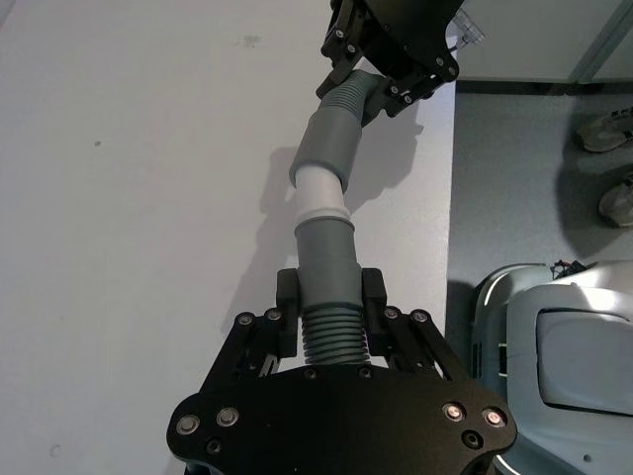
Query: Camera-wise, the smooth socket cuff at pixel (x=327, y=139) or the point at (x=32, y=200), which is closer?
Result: the smooth socket cuff at pixel (x=327, y=139)
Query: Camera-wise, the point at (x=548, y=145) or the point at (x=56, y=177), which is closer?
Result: the point at (x=56, y=177)
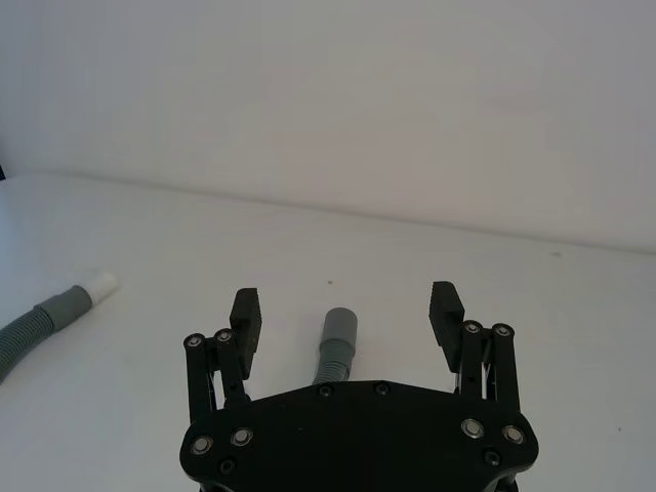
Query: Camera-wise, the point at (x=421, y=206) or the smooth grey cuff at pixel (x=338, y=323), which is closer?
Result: the smooth grey cuff at pixel (x=338, y=323)
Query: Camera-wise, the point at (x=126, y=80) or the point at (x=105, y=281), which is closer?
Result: the point at (x=105, y=281)
